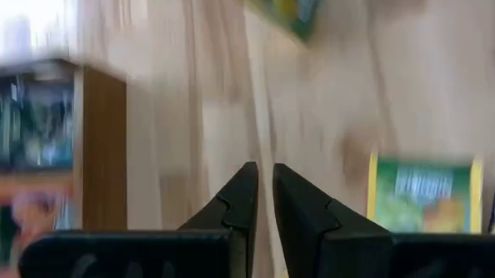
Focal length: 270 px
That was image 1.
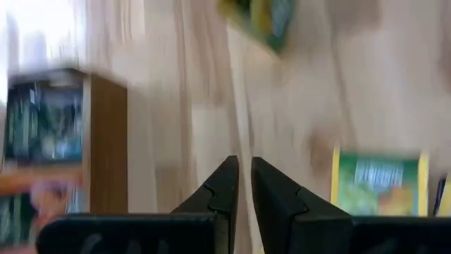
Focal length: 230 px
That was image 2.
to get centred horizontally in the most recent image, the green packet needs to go left.
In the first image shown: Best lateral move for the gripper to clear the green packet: left.
